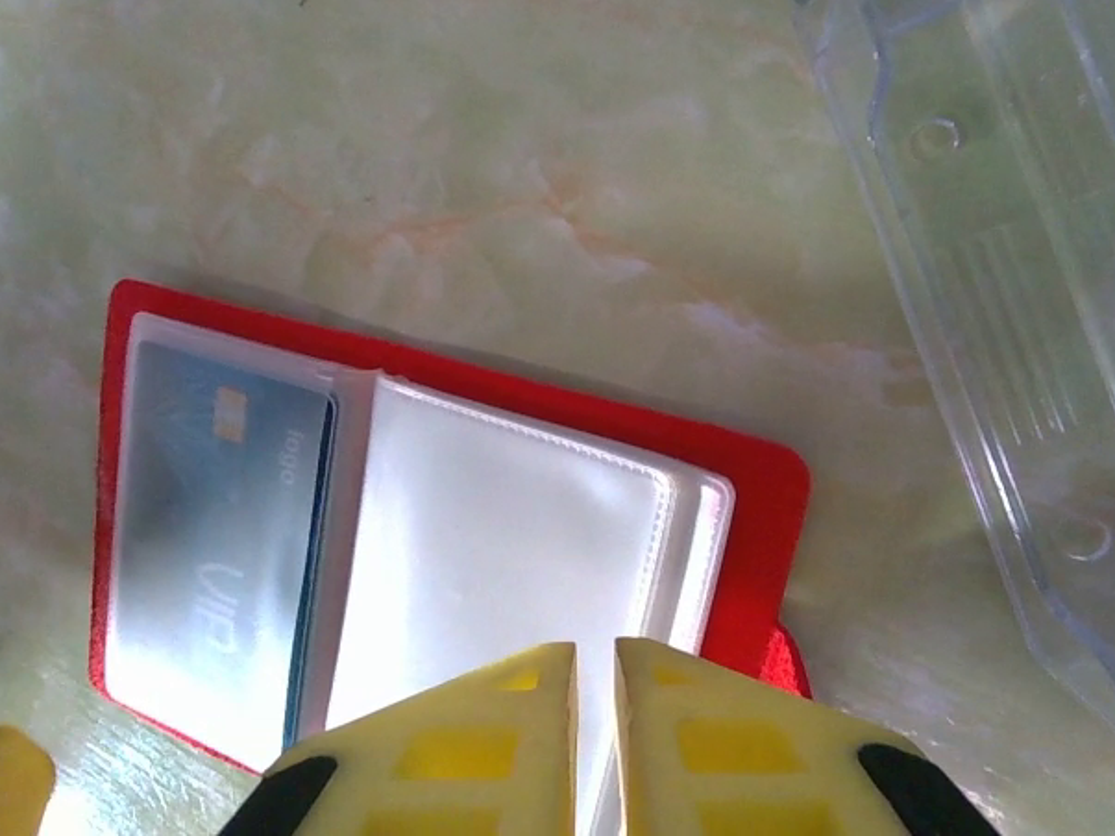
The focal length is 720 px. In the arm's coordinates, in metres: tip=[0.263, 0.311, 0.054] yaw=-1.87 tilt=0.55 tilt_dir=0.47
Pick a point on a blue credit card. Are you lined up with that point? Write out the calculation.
Blue credit card: pixel (226, 465)
Spot straight below the gripper: (668, 597)
Gap right in the image ≈ -0.095 m
Gap up in the image ≈ 0.021 m
Image right, in the arm's axes = (cos(yaw), sin(yaw)) = (cos(-1.87), sin(-1.87)) = (-0.295, -0.956)
Image up, in the arm's axes = (-sin(yaw), cos(yaw)) = (0.956, -0.295)
Move = gap right × image right + gap up × image up = -0.095 × (-0.295, -0.956) + 0.021 × (0.956, -0.295) = (0.048, 0.085) m
Target = tip + move = (0.263, 0.311) + (0.048, 0.085) = (0.311, 0.396) m
Length of the move = √(0.048² + 0.085²) = 0.098 m
Lined up (within 0.02 m)? 0.098 ≥ 0.02, so no
